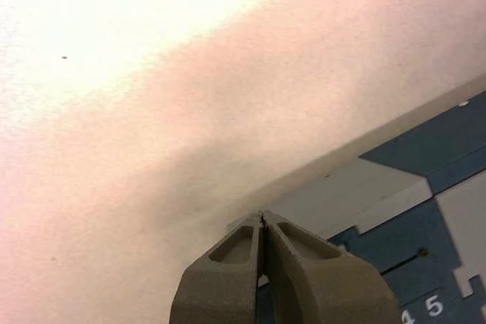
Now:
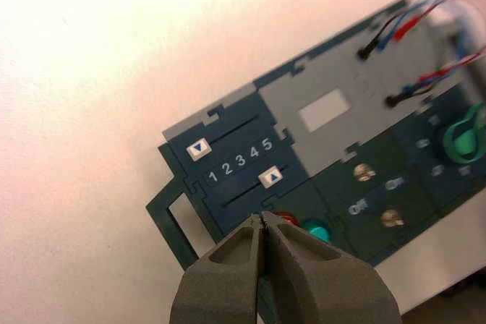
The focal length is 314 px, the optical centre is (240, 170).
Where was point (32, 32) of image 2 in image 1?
[12, 80]
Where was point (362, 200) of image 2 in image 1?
out of view
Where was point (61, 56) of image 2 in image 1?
[67, 123]
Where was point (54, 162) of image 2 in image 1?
[73, 291]
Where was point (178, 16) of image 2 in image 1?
[268, 42]
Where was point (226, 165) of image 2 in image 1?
out of view
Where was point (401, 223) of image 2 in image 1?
out of view
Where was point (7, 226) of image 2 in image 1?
out of view
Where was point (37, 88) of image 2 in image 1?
[33, 179]
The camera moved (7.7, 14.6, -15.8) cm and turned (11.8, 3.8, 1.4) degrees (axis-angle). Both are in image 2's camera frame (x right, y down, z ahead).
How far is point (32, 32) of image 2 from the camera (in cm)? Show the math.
Same point in image 1: (12, 80)
Lens distortion: small
With the camera's turn undone = (12, 80) rotated by (-11.8, -3.8, -1.4) degrees = (-14, 150)
Shift in y = 150 - 32 = 118 px
Pixels from centre = 150 - 170 = -20 px
Depth = (focal length · move down - pixels from centre · move ahead) / shift = (314 · 14.6 - (-20) · (-15.8)) / 118 = (4584.4 - 316) / 118 = 4268.4 / 118 = 36.2 cm
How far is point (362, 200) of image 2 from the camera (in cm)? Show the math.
Same point in image 1: out of view, so can't triangulate
Depth by eye ≈ 30.8 cm
